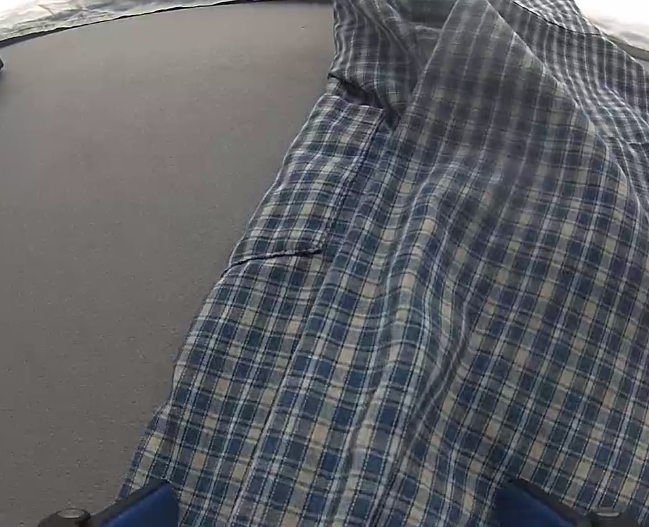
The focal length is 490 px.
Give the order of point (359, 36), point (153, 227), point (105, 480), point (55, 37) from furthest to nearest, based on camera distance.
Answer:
point (55, 37) → point (359, 36) → point (153, 227) → point (105, 480)

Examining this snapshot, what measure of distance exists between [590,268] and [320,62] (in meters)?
0.254

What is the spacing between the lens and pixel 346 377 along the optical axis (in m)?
0.146

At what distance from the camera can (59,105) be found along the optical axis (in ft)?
1.130

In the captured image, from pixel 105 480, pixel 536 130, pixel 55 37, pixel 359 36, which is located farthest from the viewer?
pixel 55 37

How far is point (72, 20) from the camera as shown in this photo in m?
0.494

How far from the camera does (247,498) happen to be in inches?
5.06

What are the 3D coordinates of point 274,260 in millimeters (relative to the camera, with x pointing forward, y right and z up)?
(184, -19, 1)

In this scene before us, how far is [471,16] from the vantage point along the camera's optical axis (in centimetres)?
21.4

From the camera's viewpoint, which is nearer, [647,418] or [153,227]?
[647,418]

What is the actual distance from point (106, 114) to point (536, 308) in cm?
30.6

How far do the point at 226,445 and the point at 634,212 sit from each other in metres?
0.169

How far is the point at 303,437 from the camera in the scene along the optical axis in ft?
0.450

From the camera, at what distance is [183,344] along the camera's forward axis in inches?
6.68

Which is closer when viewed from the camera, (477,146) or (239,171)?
(477,146)

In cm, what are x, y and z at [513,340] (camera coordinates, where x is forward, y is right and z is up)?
(15.1, 6.2, -2.4)

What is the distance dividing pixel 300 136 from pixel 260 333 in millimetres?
113

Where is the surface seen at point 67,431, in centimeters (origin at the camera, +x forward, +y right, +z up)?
(16.4, -10.2, -6.1)

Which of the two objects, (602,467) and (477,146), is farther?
(477,146)

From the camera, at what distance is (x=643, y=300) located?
0.488 feet

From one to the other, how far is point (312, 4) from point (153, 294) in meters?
0.358

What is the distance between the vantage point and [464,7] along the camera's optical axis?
8.59 inches

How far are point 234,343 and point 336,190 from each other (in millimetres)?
78
